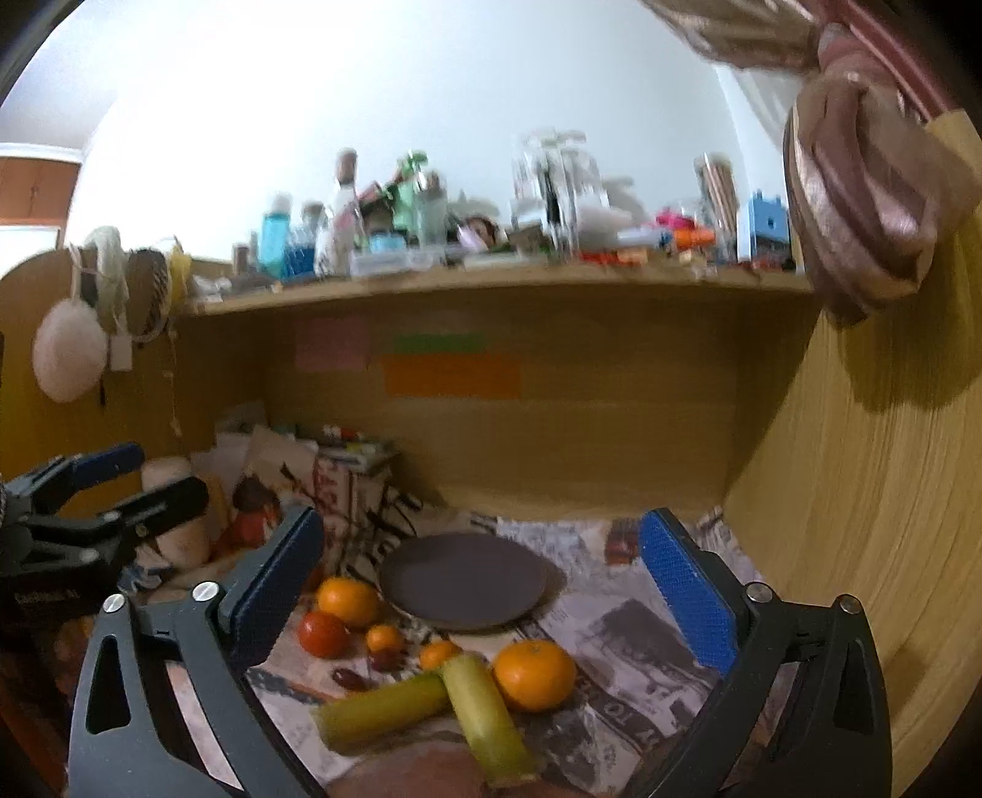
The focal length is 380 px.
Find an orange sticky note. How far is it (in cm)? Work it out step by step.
Position in the image: (482, 375)
Endpoints: (384, 376), (520, 376)
Apparent size = 520 - 384 = 136 px
Actual size: about 20.1 cm
Depth = focal length * actual size / apparent size = 380 * 20.1 / 136 = 56.2 cm
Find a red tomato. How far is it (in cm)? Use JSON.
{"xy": [322, 635], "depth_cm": 26.4}
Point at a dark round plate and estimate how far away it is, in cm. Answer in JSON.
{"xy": [455, 580], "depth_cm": 40.4}
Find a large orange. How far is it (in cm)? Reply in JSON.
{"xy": [533, 671], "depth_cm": 21.8}
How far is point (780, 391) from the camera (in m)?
0.309
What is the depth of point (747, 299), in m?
0.317
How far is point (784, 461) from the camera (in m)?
0.295
